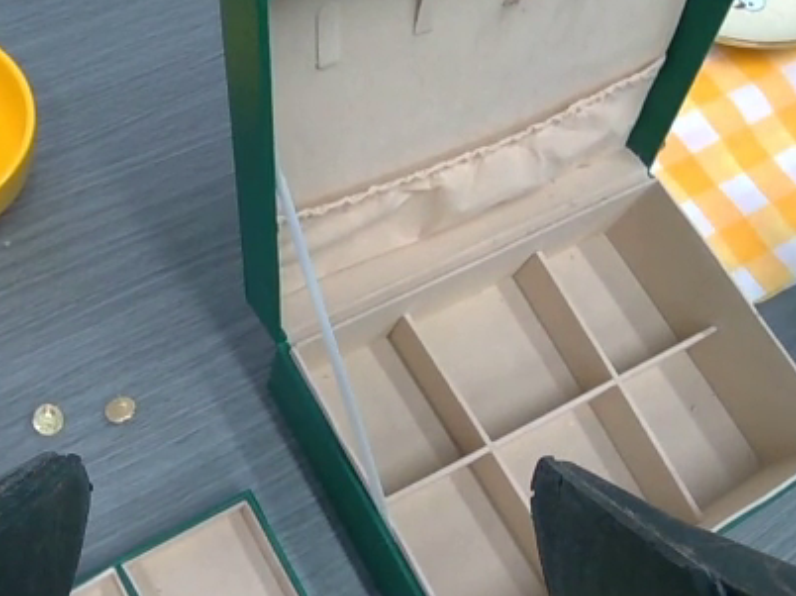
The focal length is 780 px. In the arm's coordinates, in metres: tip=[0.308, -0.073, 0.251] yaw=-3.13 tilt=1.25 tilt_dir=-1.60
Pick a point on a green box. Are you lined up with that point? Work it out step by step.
Green box: pixel (462, 74)
Where the gripper would land, going straight down: (249, 591)
Error right in the picture ≈ 0.070 m
Error up in the picture ≈ 0.182 m
Picture right, in the arm's axes = (cos(yaw), sin(yaw)) = (cos(-3.13), sin(-3.13)) = (-1.000, -0.012)
Picture up, in the arm's axes = (-sin(yaw), cos(yaw)) = (0.012, -1.000)
Move = error right × picture right + error up × picture up = 0.070 × (-1.000, -0.012) + 0.182 × (0.012, -1.000) = (-0.068, -0.183) m
Target = tip + move = (0.308, -0.073) + (-0.068, -0.183) = (0.240, -0.256) m
Length of the move = √((-0.068)² + (-0.183)²) = 0.195 m
Lined up (within 0.02 m)? 0.195 ≥ 0.02, so no
